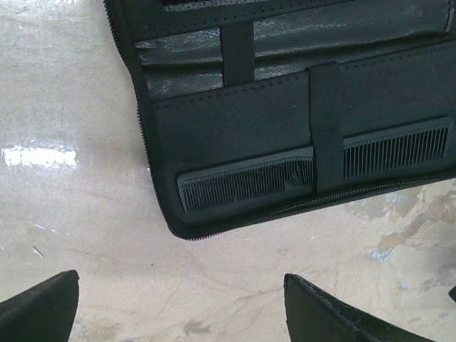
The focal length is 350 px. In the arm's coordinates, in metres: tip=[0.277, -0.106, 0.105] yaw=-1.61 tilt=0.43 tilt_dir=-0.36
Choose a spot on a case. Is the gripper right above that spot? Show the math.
Case: at (282, 108)
Spot straight below the gripper: (166, 202)
Offset right in the image ~ 0.071 m
Offset up in the image ~ 0.057 m
Image right, in the arm's axes = (cos(yaw), sin(yaw)) = (cos(-1.61), sin(-1.61)) = (-0.039, -0.999)
Image up, in the arm's axes = (-sin(yaw), cos(yaw)) = (0.999, -0.039)
Move = offset right * image right + offset up * image up = 0.071 * (-0.039, -0.999) + 0.057 * (0.999, -0.039) = (0.054, -0.073) m
New position = tip + move = (0.277, -0.106) + (0.054, -0.073) = (0.331, -0.179) m
Length of the move = sqrt(0.054**2 + (-0.073)**2) = 0.091 m
Lined up (within 0.02 m)? 0.091 >= 0.02, so no
